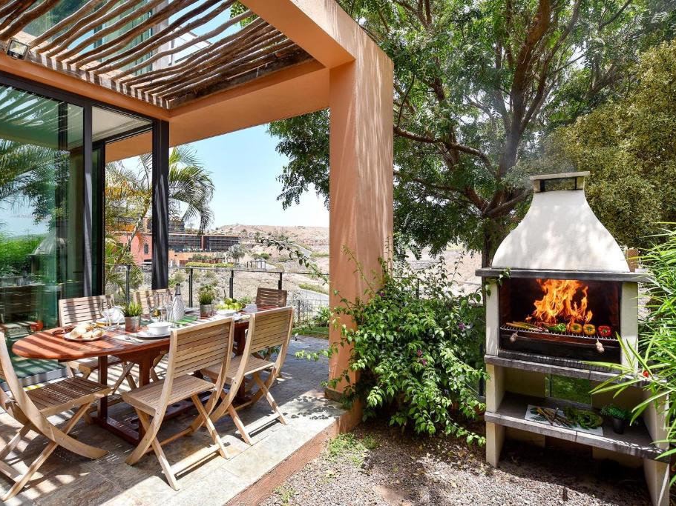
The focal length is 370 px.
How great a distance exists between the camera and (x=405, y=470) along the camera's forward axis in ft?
8.46

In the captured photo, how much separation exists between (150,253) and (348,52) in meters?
3.72

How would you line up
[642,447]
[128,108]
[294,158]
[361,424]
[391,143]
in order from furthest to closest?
[294,158] > [128,108] > [391,143] > [361,424] > [642,447]

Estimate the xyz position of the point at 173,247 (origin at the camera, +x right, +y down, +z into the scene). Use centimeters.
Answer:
(-305, -9, 682)

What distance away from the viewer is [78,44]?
348 centimetres

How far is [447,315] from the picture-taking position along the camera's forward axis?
310cm

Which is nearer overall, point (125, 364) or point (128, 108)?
point (125, 364)

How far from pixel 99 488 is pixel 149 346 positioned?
2.59 ft

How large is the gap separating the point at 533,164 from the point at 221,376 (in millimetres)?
4922

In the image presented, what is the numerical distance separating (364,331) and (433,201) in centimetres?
428

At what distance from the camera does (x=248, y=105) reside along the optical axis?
4.39 m

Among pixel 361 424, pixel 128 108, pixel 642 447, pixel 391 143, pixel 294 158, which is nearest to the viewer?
pixel 642 447

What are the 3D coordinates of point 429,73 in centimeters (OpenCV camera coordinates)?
(121, -237, 485)

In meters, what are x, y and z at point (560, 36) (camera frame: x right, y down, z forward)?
(3.18, -3.10, 5.24)

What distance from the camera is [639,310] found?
7.92 ft

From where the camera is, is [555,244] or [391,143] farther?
[391,143]

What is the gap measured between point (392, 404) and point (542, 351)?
1.35 m

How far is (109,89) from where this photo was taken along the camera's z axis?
4158 mm

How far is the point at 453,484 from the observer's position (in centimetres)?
244

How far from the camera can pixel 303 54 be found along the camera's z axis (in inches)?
139

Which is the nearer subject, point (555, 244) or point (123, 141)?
point (555, 244)

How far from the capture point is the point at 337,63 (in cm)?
324

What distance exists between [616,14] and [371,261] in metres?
5.19
